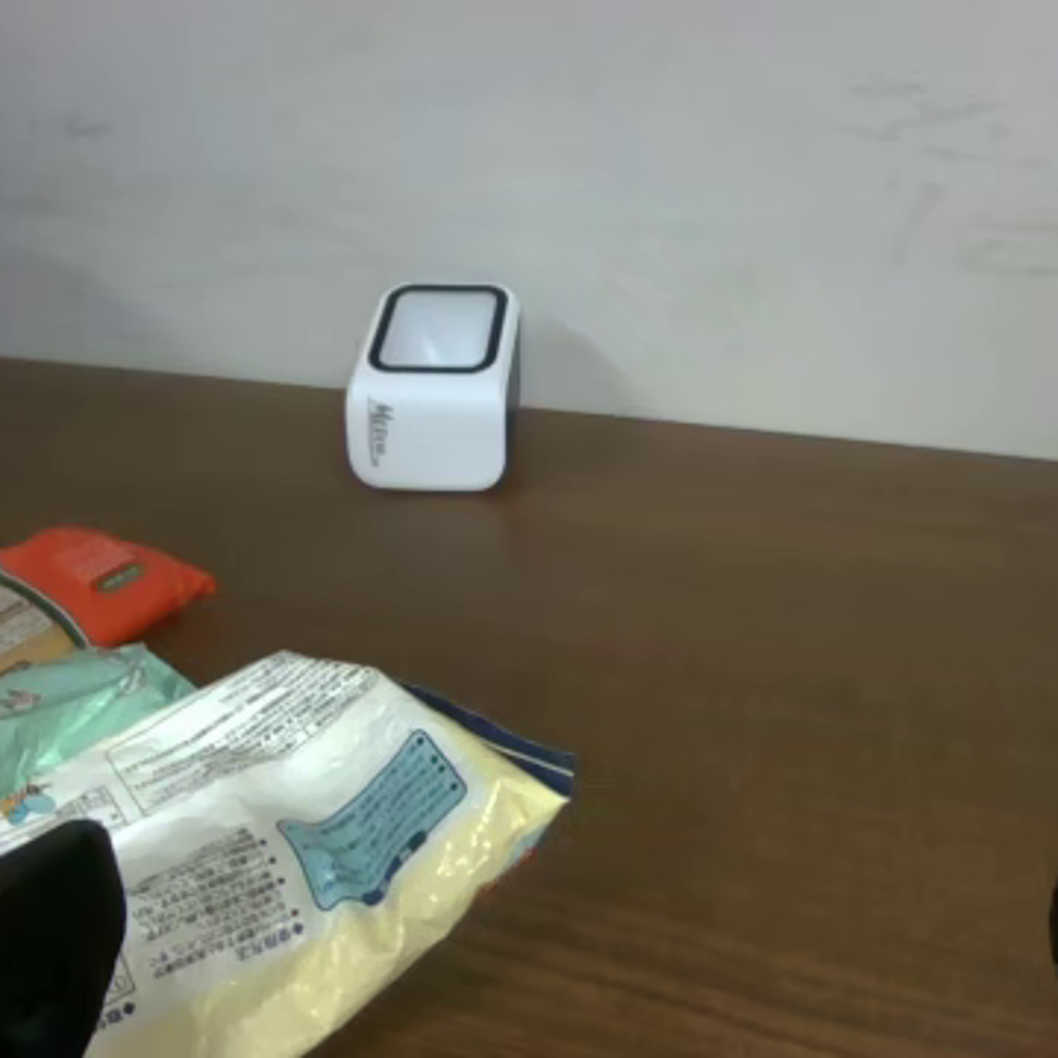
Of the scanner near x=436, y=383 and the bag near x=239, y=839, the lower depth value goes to the bag.
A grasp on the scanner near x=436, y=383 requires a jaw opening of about 9 centimetres.
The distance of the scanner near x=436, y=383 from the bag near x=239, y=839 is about 31 centimetres.
